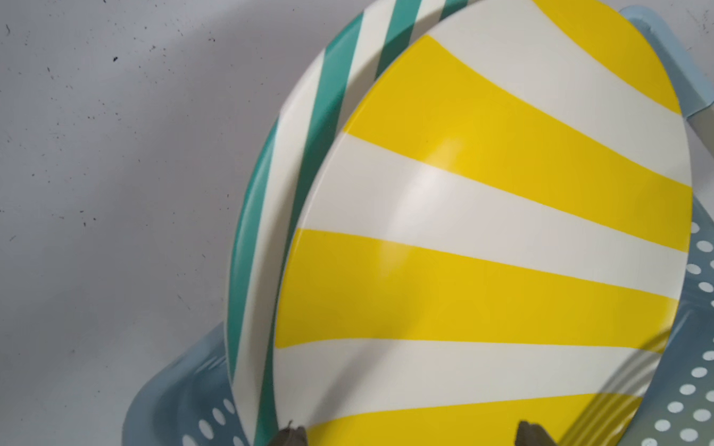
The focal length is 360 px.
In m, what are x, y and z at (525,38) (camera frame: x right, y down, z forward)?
(0.062, -0.063, 0.128)

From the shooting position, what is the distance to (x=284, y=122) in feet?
0.331

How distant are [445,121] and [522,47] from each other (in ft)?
0.141

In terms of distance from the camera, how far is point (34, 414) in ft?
0.604

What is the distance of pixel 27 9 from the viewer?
0.730 ft

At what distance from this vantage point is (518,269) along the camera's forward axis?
0.482 ft

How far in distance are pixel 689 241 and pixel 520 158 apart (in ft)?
0.524

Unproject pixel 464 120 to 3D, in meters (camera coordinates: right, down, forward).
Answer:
(0.037, -0.033, 0.121)

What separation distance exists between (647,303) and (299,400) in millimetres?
204

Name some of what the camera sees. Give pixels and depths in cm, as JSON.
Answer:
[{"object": "yellow-striped plate", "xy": [480, 254], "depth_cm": 13.6}, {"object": "green-striped plate", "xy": [328, 76], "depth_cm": 10.4}]

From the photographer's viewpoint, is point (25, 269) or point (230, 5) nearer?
point (25, 269)

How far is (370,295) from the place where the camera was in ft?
0.389

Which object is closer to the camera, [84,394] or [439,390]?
[439,390]

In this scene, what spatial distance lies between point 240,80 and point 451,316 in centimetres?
19.0

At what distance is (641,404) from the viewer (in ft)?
0.726

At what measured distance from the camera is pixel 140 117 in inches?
8.68

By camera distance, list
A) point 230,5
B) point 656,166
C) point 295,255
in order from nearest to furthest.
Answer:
1. point 295,255
2. point 656,166
3. point 230,5

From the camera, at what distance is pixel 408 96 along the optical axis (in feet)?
0.365
